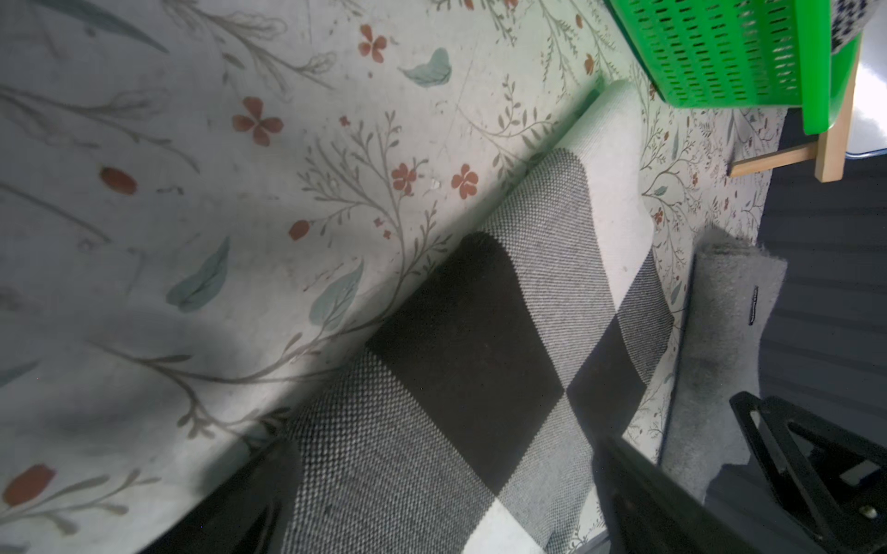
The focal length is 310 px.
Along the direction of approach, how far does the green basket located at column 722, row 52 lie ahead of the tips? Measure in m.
Approx. 0.173 m.
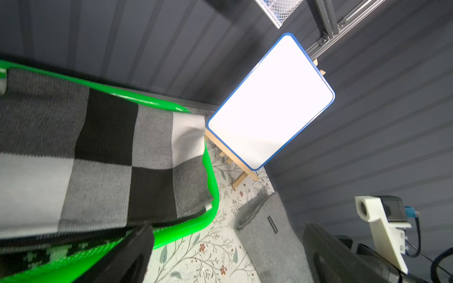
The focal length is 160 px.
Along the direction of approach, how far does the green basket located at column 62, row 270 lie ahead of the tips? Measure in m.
Approx. 0.031 m.
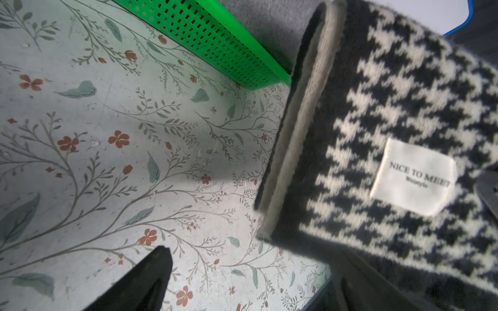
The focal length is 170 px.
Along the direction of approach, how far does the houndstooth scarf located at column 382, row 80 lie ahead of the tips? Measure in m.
Approx. 0.064 m.
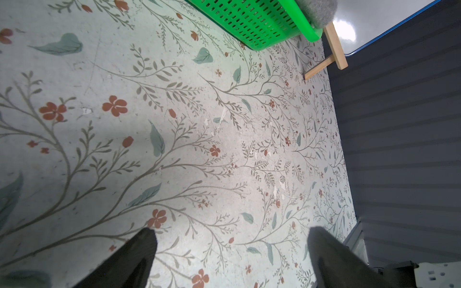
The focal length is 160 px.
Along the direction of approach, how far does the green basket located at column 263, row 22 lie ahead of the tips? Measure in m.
Approx. 0.195 m.
